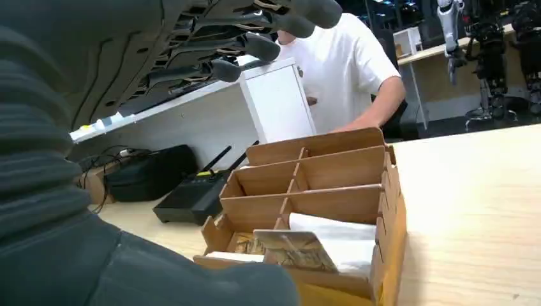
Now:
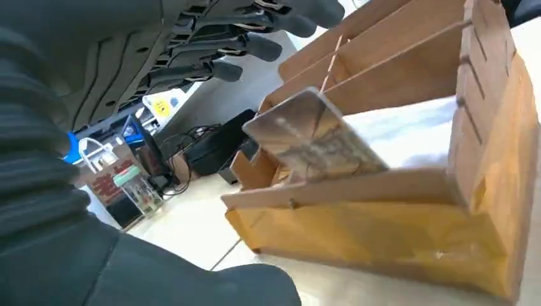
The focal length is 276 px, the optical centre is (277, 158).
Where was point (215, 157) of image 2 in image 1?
[145, 187]
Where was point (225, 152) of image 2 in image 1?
[157, 185]
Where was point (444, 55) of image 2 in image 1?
[368, 199]
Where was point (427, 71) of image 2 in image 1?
[358, 204]
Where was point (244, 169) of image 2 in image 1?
[210, 232]
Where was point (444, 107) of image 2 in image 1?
[364, 230]
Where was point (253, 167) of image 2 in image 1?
[218, 231]
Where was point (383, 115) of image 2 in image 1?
[330, 224]
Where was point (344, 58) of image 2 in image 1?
[304, 166]
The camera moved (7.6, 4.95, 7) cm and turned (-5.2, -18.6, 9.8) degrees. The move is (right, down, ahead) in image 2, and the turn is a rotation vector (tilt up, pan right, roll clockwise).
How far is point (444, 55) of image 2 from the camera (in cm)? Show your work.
In image 1: (368, 199)
Lens distortion: small
Corrected for the turn = (368, 199) rotated by (5.2, 18.6, -9.8) degrees = (487, 151)
Disparity in y = 151 - 55 = 96 px
Pixels from centre = 151 - 158 = -7 px
Depth = (focal length · move down - pixels from centre · move ahead) / disparity = (276 · 4.95 - (-7) · 7) / 96 = (1366.2 - (-49)) / 96 = 1415.2 / 96 = 14.7 cm
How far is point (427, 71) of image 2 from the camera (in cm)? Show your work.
In image 1: (358, 204)
Lens distortion: small
Corrected for the turn = (358, 204) rotated by (5.2, 18.6, -9.8) degrees = (474, 159)
Disparity in y = 159 - 71 = 88 px
Pixels from centre = 159 - 158 = 1 px
Depth = (focal length · move down - pixels from centre · move ahead) / disparity = (276 · 4.95 - 1 · 7) / 88 = (1366.2 - 7) / 88 = 1359.2 / 88 = 15.4 cm
